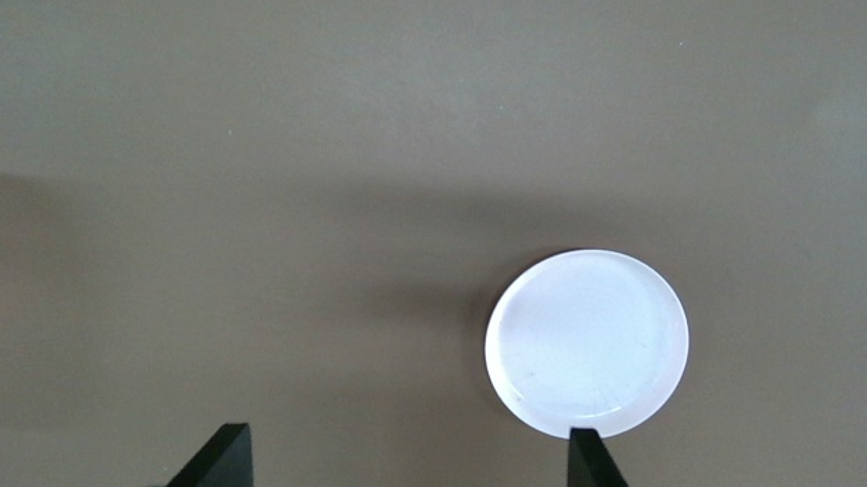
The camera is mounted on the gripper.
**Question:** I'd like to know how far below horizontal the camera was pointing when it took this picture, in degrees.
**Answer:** 79

